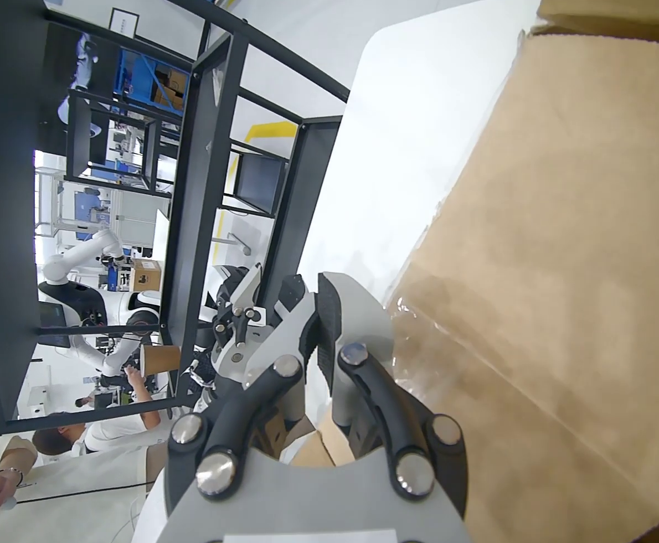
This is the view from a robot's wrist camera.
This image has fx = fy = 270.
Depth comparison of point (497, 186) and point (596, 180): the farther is point (497, 186).
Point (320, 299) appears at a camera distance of 0.111 m.
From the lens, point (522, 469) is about 0.087 m away.
